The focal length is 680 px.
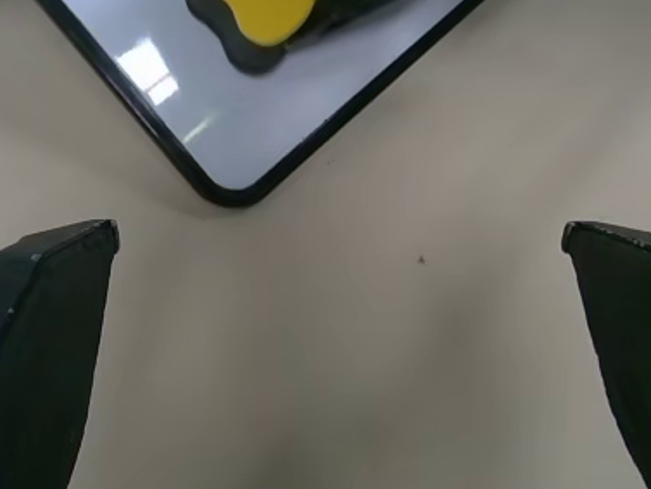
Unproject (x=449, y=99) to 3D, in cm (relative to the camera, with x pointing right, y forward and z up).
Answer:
(3.8, 20.8, 4.4)

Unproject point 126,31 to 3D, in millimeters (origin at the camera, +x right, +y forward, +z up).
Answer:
(-53, 176, 57)

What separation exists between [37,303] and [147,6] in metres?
0.13

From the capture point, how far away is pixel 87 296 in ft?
0.29

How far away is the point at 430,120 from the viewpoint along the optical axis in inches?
8.04

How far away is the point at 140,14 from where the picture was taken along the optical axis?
0.584 ft

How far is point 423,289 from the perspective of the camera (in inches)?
6.70

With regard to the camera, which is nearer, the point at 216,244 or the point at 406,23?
the point at 216,244

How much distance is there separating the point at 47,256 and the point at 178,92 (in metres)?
0.11

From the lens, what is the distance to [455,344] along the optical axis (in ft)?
0.52

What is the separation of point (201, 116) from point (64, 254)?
0.353 ft

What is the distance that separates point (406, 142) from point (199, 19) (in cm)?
6.9

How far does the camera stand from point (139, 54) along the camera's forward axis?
0.18 metres

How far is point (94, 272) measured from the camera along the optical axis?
3.69 inches

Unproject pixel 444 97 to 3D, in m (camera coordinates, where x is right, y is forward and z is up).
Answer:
(0.036, 0.209, 0.045)

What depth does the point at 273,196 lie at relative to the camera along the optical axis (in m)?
0.19

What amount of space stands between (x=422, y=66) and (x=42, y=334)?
0.17 metres

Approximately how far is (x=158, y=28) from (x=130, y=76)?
16 mm

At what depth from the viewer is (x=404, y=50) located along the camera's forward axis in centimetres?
21.0

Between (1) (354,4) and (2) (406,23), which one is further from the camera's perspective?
(2) (406,23)
